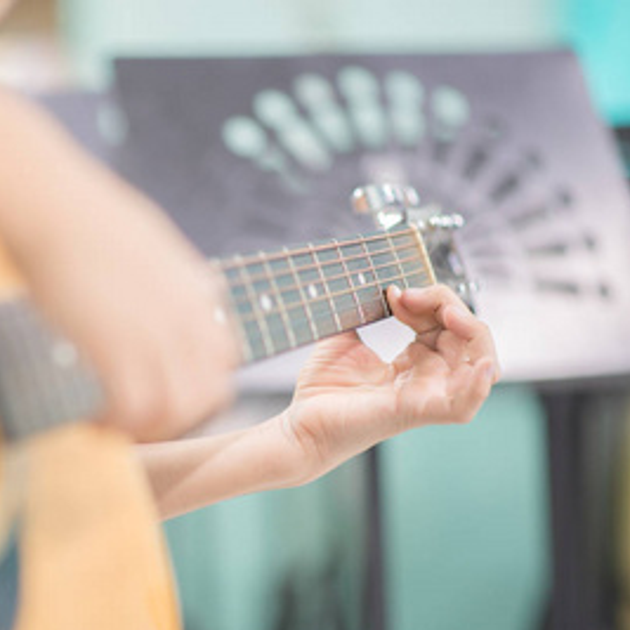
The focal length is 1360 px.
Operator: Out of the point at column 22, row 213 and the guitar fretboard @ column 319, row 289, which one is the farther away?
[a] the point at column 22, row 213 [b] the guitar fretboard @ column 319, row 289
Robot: [b]
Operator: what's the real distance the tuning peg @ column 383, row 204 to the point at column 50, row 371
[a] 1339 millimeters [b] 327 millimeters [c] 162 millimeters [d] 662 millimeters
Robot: [b]
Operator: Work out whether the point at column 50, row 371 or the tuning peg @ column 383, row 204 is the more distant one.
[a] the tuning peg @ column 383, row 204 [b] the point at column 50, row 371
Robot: [a]
